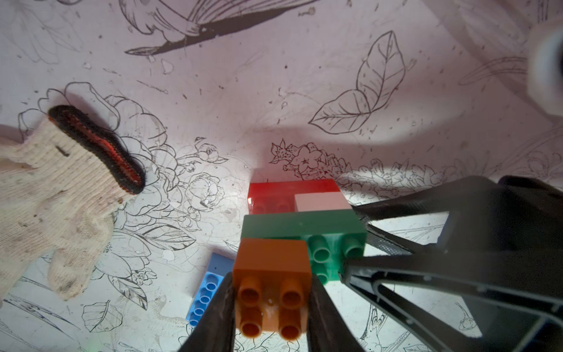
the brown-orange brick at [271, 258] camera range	8.4 cm
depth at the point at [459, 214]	11.1 cm
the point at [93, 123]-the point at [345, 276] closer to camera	The point at [345, 276]
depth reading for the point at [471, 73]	12.3 cm
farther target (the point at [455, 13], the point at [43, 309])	The point at [43, 309]
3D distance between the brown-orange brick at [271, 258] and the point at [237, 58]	10.6 cm
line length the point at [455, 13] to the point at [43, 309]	41.2 cm
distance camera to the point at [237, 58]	11.8 cm
